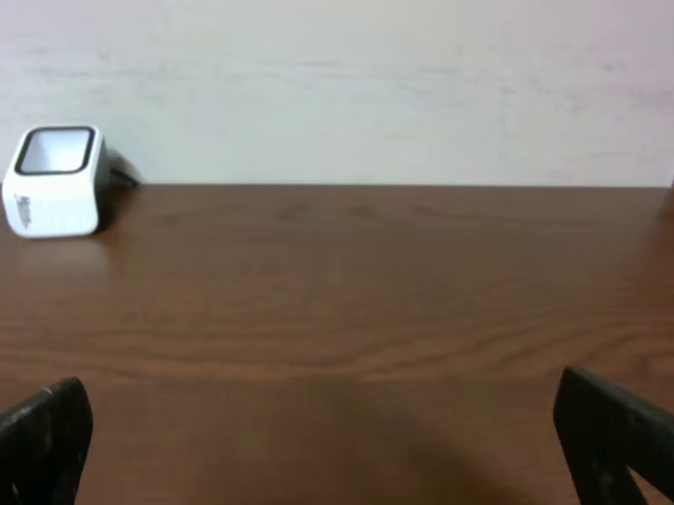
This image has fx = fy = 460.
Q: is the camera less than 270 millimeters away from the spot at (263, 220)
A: Nope.
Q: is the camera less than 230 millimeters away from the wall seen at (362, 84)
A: Nope.
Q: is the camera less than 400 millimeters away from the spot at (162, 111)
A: Nope.
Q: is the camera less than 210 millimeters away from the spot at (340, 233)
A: Nope.
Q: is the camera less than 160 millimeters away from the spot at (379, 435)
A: Nope.
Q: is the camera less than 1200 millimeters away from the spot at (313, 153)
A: Yep.
